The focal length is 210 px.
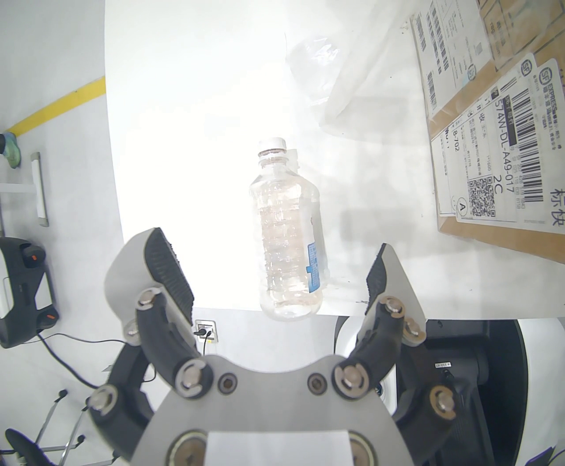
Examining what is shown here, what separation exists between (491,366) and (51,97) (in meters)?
2.44

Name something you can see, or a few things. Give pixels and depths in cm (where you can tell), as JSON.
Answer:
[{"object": "worktop", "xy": [198, 110], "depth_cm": 26.7}, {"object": "water bottle", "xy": [288, 237]}]

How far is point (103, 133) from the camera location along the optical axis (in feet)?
3.81

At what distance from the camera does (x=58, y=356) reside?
1390mm

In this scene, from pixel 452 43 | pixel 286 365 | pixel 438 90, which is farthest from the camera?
pixel 286 365

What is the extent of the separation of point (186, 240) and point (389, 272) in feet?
0.85

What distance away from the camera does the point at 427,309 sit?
0.22m

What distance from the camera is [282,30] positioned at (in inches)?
9.13

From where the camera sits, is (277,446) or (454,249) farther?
(454,249)

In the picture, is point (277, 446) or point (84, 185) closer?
point (277, 446)

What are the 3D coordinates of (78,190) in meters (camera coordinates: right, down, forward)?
(-1.212, -0.282, 1.240)

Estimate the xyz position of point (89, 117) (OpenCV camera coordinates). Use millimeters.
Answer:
(-1123, -720, 1200)

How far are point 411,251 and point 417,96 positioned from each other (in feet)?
0.52

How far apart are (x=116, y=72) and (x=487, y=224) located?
47.5 centimetres

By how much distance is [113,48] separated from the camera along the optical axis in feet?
0.95

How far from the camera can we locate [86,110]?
1205 millimetres

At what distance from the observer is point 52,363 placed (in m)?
1.40

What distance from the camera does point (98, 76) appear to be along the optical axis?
1109 millimetres
